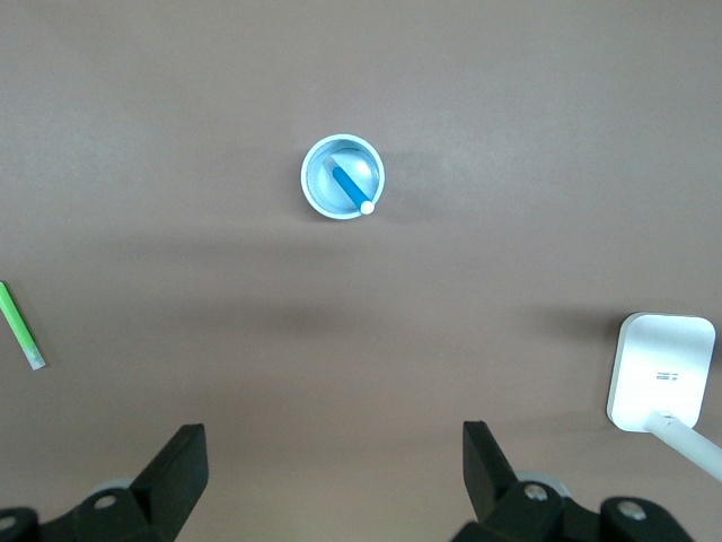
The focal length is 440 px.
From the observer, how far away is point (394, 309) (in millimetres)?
590

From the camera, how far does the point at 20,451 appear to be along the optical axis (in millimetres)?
642

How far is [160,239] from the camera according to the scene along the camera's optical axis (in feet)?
1.900

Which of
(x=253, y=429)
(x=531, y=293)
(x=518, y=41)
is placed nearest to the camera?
(x=518, y=41)

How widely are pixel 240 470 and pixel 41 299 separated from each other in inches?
14.54

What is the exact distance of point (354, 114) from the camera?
1.788ft

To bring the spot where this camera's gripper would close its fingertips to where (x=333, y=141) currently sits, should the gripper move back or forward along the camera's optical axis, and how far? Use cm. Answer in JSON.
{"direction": "forward", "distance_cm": 29.9}

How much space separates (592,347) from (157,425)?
0.626m

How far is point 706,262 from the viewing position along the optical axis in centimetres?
56.9

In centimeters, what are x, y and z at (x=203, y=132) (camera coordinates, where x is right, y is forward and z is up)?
(-20.4, 55.3, 17.8)

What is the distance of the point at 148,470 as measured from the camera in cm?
11.9

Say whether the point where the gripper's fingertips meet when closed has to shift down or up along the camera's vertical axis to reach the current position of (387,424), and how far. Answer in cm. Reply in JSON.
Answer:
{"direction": "down", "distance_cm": 15.6}

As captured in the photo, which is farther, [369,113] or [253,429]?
[253,429]

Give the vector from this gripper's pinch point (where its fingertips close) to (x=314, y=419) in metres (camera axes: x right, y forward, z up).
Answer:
(-0.060, 0.459, -0.150)

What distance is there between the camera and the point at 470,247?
573mm

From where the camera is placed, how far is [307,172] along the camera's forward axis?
473mm

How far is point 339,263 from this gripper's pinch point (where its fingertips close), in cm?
42.3

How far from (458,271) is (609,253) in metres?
0.199

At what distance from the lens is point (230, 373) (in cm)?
61.2

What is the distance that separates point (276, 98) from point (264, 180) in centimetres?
10.2

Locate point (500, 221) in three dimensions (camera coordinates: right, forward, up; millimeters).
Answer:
(177, 566, 66)

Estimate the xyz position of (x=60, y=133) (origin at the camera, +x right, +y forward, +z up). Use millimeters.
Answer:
(-390, 556, 179)

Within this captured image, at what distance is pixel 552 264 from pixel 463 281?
0.390ft

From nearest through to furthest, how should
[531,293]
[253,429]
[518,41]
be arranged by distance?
[518,41]
[531,293]
[253,429]

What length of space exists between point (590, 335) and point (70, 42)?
2.525 feet

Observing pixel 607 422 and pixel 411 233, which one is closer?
pixel 411 233

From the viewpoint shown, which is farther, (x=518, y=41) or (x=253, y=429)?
(x=253, y=429)
